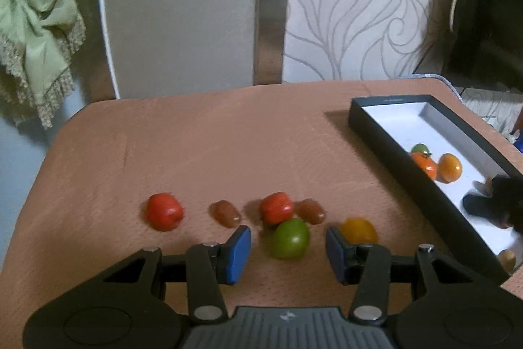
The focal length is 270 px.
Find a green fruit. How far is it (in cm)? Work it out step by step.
Location: (292, 235)
Opposite edges: (290, 219), (290, 258)
Size in pixels = 258 − 219 = 39 px
Actual size ≈ 3.2 cm
Depth = focal length × actual size ÷ size in pixels = 270 × 3.2 ÷ 39 = 22.2 cm
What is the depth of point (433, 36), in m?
0.618
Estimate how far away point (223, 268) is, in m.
0.096
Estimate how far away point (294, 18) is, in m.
0.502
